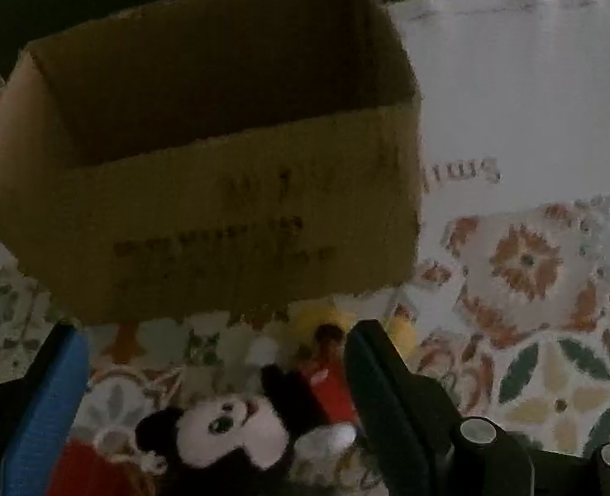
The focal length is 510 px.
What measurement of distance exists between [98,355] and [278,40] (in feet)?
0.824

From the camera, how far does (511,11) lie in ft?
1.579

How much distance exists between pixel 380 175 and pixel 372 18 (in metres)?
0.098

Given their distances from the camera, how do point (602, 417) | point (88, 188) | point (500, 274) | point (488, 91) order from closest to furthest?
point (88, 188) < point (602, 417) < point (500, 274) < point (488, 91)

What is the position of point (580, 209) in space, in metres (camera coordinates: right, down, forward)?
(0.206, -0.023, 0.338)

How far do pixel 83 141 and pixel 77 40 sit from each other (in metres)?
0.095

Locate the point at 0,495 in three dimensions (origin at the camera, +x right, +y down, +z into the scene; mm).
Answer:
(-43, 38, 59)

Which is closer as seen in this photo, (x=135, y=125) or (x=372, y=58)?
(x=372, y=58)

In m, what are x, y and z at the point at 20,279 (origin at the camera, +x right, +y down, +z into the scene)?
(-0.236, 0.031, 0.380)

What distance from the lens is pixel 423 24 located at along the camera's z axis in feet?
1.600

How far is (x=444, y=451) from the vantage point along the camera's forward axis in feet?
0.259

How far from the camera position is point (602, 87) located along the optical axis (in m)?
0.401

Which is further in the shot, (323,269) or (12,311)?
(12,311)

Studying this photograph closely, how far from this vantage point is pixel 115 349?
0.332m

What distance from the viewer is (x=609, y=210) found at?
0.332 metres

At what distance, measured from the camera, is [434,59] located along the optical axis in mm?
455

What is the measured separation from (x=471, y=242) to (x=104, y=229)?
23.7 cm

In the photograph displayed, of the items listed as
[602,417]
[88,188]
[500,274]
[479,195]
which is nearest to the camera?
[88,188]

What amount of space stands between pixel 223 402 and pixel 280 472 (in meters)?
0.048

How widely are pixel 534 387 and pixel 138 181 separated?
24.9 centimetres

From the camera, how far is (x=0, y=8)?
1.716 ft

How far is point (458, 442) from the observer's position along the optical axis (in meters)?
0.081
